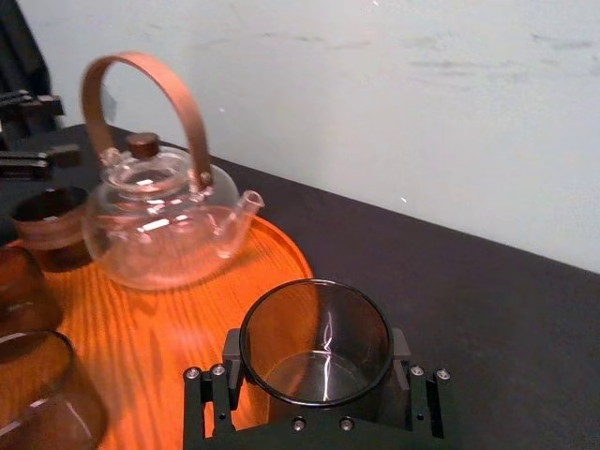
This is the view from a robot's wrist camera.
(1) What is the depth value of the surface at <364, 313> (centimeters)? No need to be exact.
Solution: 19 centimeters
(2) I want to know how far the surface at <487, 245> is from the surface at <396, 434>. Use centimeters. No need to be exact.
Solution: 30 centimeters
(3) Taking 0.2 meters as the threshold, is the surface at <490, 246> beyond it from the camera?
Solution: Yes
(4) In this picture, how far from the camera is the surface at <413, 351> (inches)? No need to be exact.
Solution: 11 inches
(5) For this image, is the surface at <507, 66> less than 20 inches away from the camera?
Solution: Yes
